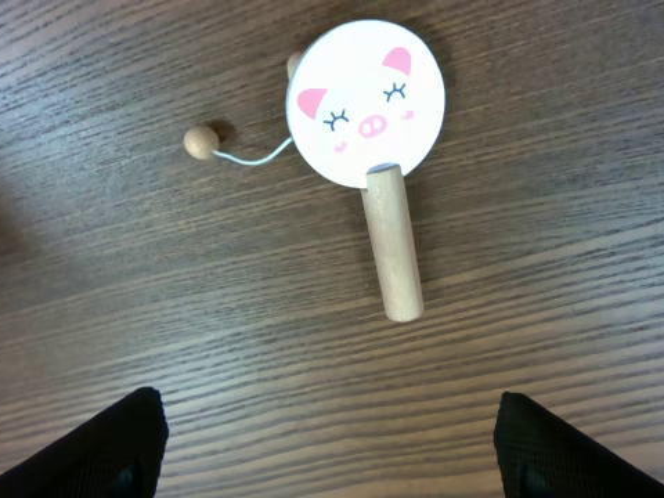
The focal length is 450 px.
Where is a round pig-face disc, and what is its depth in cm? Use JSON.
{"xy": [365, 91], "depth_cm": 13.7}
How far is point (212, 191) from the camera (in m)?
0.170
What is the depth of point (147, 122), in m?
0.161
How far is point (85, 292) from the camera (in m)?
0.192
